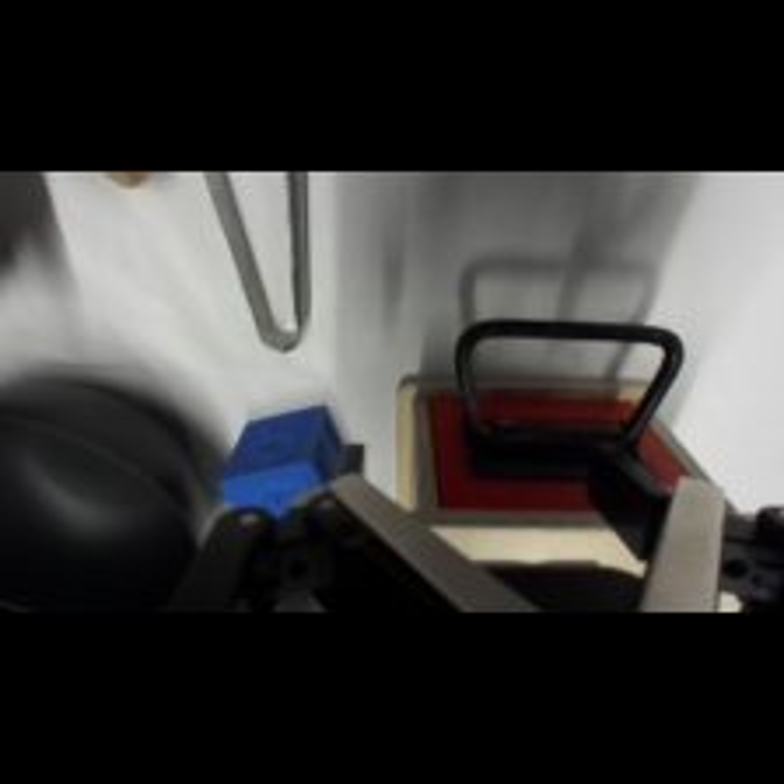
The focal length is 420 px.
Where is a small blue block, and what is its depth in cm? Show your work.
Location: (274, 460)
Opposite edges: (229, 496), (332, 423)
Size in the image = sqrt((332 - 229)^2 + (496 - 423)^2) = 126 px
True size: about 7.0 cm
Distance from the camera = focal length * true size / size in the image = 420 * 7.0 / 126 = 23.3 cm
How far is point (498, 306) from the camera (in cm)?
22.7
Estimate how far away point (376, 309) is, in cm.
22.9
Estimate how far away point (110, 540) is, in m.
0.310
